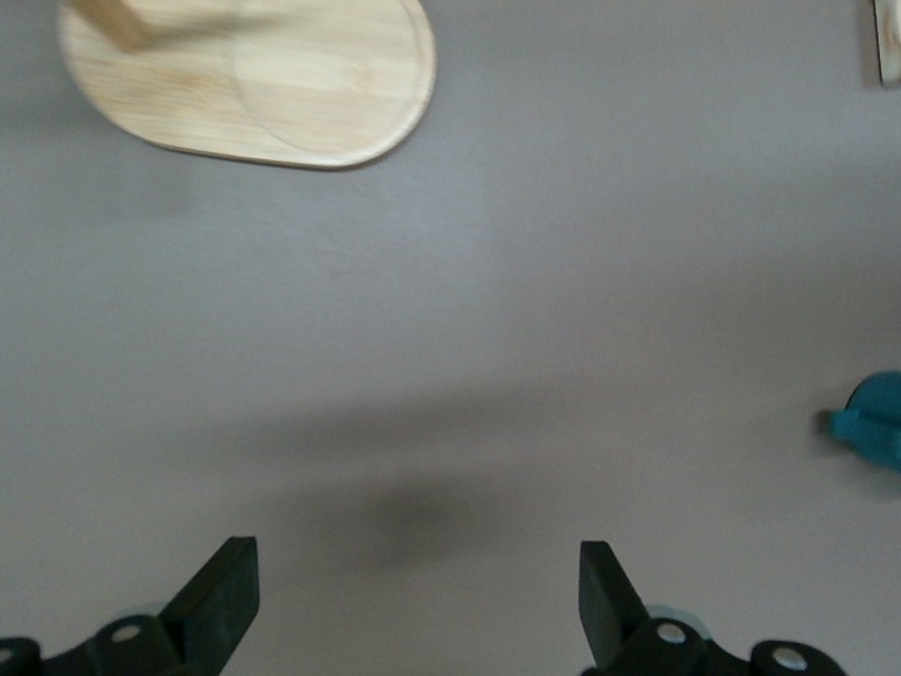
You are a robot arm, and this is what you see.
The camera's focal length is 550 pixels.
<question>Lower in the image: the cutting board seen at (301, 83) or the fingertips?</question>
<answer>In the image, the fingertips appear lower than the cutting board seen at (301, 83).</answer>
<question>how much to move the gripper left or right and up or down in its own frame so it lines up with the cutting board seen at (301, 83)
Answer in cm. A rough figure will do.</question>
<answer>Move the gripper 9 cm left and 21 cm up.</answer>
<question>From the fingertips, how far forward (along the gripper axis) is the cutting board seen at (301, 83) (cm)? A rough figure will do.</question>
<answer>19 cm forward.</answer>
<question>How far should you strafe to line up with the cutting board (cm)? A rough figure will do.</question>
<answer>9 cm left, more or less.</answer>
